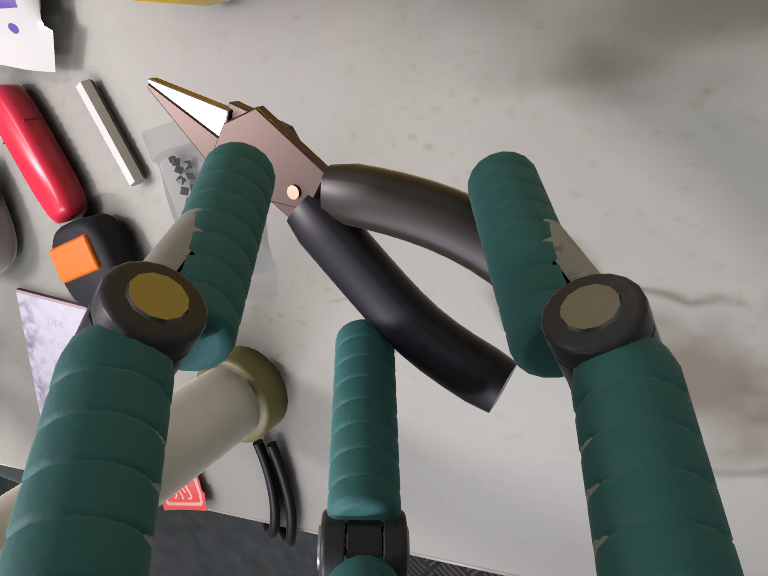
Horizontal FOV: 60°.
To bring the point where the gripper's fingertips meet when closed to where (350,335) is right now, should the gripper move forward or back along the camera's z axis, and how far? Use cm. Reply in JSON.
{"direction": "forward", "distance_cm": 2.0}

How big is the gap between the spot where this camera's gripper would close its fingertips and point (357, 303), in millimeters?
21

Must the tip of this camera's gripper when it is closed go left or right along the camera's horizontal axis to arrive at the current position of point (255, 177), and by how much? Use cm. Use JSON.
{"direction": "left", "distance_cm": 2.0}

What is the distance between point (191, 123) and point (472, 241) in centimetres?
7.6

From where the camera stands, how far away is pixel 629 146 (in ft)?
0.648

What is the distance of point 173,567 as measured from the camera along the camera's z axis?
1719 millimetres

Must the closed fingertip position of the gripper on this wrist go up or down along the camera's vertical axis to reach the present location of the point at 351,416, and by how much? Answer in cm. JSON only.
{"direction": "down", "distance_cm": 2.9}

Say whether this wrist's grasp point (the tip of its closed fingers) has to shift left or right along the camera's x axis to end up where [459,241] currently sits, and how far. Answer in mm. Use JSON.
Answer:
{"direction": "right", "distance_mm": 18}

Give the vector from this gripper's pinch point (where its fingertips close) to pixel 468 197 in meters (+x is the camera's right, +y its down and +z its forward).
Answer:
(0.020, -0.015, 0.004)

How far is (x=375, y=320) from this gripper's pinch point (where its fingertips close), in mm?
21

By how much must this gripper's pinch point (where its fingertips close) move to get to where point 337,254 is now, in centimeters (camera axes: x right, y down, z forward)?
(-0.8, -0.4, 1.7)

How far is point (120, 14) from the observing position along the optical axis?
272 millimetres

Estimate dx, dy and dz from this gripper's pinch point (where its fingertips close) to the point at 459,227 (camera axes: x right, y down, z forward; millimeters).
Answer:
(18, -9, 2)

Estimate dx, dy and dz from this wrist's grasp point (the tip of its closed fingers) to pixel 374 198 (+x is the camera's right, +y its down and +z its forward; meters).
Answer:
(0.001, -0.016, 0.009)

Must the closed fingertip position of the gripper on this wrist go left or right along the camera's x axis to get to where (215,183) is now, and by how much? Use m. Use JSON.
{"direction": "left", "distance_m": 0.026}

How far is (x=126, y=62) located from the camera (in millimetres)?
278

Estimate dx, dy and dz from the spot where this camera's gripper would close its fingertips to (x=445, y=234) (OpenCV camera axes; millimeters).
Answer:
(15, -8, 4)

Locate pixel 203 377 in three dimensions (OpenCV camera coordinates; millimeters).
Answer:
(-76, 38, 278)
